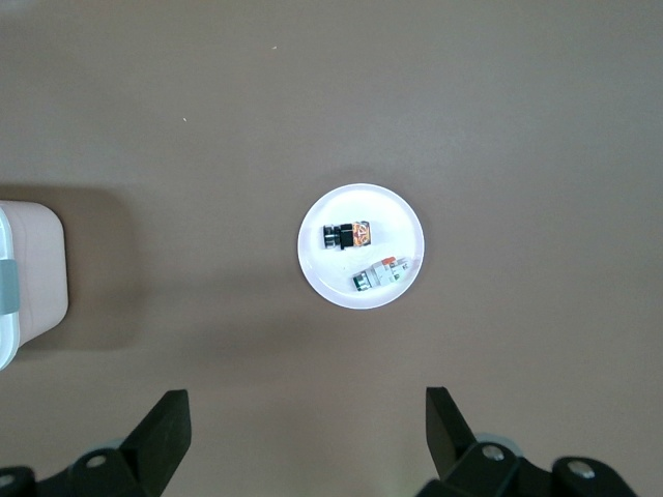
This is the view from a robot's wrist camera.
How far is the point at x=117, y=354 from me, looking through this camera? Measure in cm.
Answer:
Depth: 63.4 cm.
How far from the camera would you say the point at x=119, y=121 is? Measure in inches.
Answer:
It's roughly 23.2 in from the lens.
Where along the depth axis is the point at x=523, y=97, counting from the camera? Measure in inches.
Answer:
Roughly 22.5 in.
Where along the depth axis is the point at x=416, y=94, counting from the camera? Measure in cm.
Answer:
57.5 cm or so.
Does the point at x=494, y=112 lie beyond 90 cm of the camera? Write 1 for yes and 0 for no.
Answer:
0
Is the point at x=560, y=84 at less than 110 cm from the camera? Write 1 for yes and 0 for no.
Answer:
1
